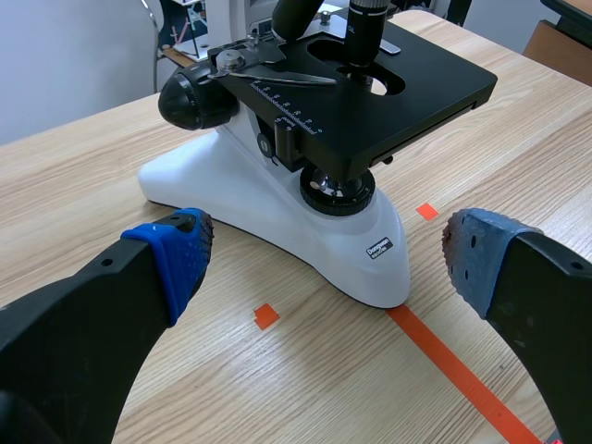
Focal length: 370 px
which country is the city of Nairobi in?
Nairobi is in Kenya.
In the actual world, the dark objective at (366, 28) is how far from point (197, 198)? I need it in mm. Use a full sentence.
The estimated distance from point (197, 198) to the dark objective at (366, 28) is 220 mm.
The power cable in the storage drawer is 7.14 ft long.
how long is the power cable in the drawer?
7.14 ft
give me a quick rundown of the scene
A microscope stands on a light wood-grain table between two gripper fingers, one with a bright blue pad and one with a duller, worn-looking pad. There are orange tape marks on the tabletop, and a pale wall and some clutter show in the background.
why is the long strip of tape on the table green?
It isn't green, the long strip of tape is orange.
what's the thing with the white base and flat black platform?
It's a microscope.
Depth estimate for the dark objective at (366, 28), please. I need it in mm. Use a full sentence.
The dark objective at (366, 28) is at a depth of 221 mm.
